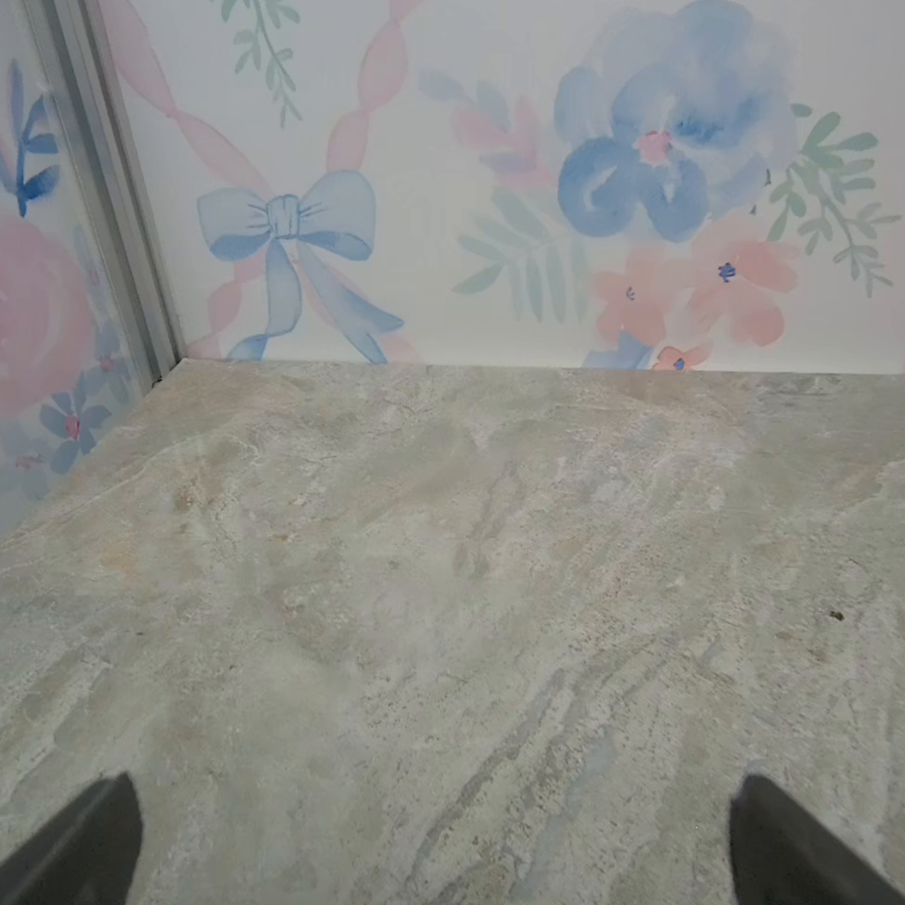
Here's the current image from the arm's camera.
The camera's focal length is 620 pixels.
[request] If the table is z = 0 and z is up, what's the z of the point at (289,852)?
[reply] 0.0 centimeters.
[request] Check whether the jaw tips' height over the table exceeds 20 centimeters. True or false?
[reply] False.
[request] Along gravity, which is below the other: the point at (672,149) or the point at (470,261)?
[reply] The point at (470,261).
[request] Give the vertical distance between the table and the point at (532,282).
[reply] 4.9 centimeters.
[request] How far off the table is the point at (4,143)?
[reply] 16.0 centimeters.
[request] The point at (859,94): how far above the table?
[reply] 16.2 centimeters.
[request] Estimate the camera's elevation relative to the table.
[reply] 20.8 centimeters.
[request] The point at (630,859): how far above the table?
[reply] 0.0 centimeters.
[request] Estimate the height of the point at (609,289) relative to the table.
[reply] 4.4 centimeters.
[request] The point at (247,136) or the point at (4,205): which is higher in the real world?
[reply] The point at (247,136).
